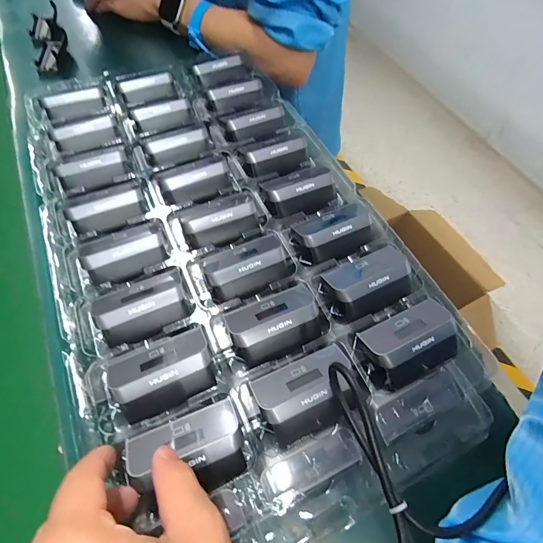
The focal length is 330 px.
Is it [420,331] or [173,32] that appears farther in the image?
[173,32]

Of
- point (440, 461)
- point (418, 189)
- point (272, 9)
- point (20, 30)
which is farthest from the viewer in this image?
point (418, 189)

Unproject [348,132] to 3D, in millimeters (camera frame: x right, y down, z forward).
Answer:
(336, -607, 1454)

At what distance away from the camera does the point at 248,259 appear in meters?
0.291

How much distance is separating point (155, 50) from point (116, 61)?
0.085m

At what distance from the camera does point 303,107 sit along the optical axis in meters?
0.654

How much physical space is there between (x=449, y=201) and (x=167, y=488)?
4.636ft

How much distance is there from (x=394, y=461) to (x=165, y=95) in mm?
458

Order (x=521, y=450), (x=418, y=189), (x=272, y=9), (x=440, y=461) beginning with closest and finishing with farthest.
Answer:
(x=521, y=450), (x=440, y=461), (x=272, y=9), (x=418, y=189)

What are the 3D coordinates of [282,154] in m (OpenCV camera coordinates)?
(0.012, -0.127, 0.362)

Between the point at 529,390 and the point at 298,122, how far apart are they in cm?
109.7

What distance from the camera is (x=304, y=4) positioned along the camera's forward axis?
16.48 inches

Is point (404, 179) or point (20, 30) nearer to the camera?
point (20, 30)

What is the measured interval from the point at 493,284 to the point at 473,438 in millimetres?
832

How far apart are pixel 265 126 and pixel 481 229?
1.174 m

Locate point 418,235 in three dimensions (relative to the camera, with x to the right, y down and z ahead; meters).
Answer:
(0.447, -0.110, 1.026)

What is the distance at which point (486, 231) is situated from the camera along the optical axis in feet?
4.138

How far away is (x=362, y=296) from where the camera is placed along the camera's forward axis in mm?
280

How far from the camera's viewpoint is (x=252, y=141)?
1.234 ft

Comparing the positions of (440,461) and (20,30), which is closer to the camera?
(440,461)

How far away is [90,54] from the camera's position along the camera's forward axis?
588 mm

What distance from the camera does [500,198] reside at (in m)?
1.295

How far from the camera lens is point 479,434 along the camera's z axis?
27.8 centimetres
